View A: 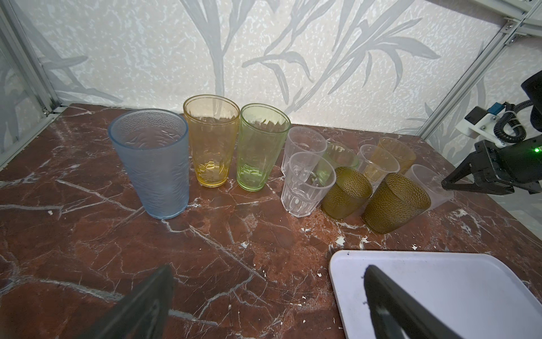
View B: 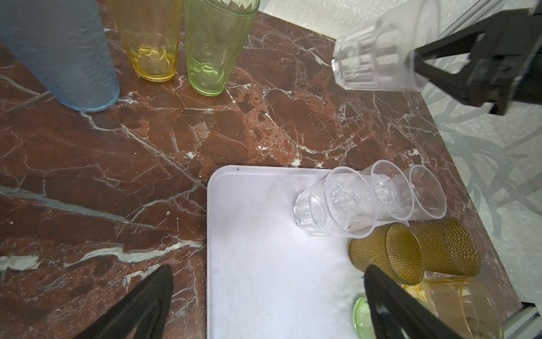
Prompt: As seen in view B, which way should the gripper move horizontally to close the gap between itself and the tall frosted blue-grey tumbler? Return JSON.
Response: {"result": "left"}

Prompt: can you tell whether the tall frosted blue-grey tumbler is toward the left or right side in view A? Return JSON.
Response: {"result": "left"}

